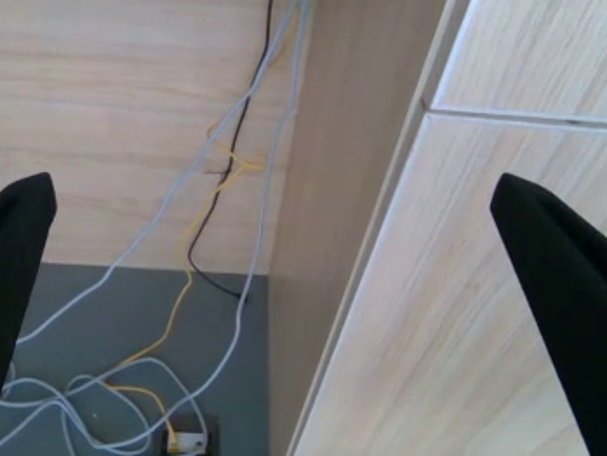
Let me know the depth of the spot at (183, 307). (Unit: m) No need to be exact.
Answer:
about 1.20 metres
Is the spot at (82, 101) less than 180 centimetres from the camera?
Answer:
yep
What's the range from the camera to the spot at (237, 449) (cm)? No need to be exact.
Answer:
about 105 centimetres
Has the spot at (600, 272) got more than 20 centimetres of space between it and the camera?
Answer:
nope
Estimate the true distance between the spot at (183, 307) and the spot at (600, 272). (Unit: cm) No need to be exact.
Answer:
about 114 centimetres
